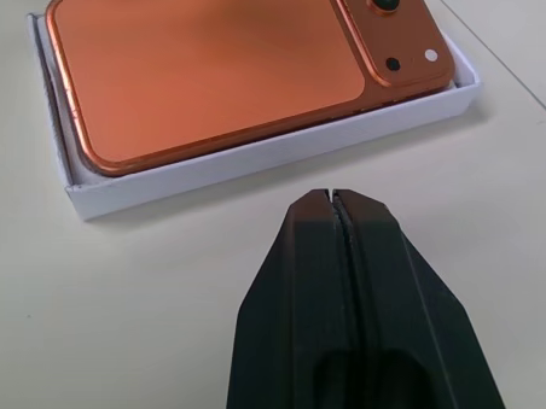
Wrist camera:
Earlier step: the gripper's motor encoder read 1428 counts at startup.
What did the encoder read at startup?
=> 1428 counts
How far into the scene is the surface at <196, 210>, counting from the camera?
=> around 19.1 cm
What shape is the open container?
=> It is a shallow rectangle.
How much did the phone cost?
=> I can't tell the phone's price from the photo.
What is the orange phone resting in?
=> A shallow white box
How far would I have to move to get from the white box near <269, 151> to the surface at <385, 299> in a straight line?
=> around 13.3 cm
